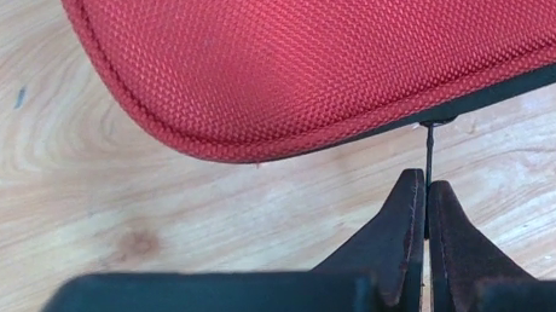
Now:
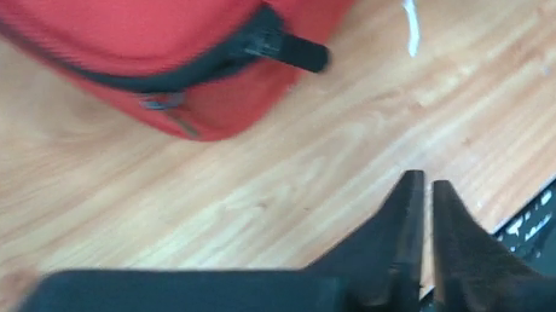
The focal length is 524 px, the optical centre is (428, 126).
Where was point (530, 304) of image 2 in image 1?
on the gripper
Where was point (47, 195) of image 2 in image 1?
[179, 165]
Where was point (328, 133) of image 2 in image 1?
[464, 174]
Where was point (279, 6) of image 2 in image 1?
moved
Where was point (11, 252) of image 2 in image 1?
[137, 212]
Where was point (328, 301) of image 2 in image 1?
on the gripper
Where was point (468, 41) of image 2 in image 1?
out of view
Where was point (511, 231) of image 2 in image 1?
out of view
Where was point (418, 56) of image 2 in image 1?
out of view
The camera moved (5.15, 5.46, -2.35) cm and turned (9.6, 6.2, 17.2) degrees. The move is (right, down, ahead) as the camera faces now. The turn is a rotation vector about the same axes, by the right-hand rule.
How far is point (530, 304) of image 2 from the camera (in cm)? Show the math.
Same point in image 1: it moves with the camera, so can't triangulate
Depth ≈ 3.4 cm
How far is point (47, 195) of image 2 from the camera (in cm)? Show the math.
Same point in image 1: (179, 165)
Lens distortion: too large to triangulate
Depth ≈ 22.0 cm
